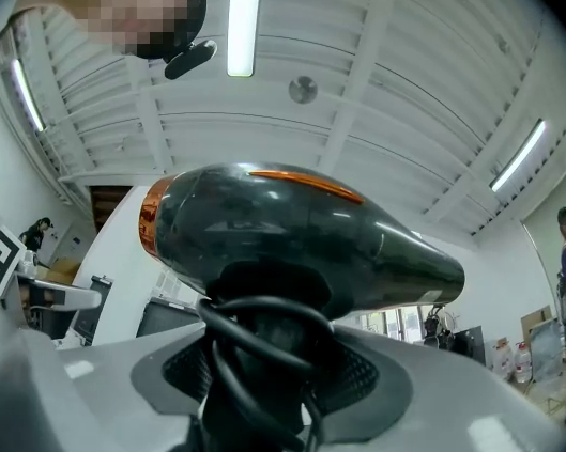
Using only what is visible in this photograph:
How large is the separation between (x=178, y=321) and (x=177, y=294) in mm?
2114

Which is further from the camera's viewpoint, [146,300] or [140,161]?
[140,161]

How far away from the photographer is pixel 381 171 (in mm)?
1776

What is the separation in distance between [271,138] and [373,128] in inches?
41.17

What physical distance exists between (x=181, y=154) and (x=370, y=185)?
236.6 cm

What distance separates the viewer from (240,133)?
1.547 metres

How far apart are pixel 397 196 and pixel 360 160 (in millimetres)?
831

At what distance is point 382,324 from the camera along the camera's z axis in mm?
4846

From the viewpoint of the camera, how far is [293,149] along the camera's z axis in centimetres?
168.5

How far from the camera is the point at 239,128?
4.963ft

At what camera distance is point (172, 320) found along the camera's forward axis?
3.350 feet

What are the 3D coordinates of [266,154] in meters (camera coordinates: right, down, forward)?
(-0.169, -0.802, 1.739)

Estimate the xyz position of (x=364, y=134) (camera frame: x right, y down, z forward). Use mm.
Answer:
(832, -945, 1483)

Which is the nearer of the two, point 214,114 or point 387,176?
point 214,114

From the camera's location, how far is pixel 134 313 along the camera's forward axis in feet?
2.903

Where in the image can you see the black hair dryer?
[289,238]

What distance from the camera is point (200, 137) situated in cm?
155.1

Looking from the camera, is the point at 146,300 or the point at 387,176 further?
the point at 387,176
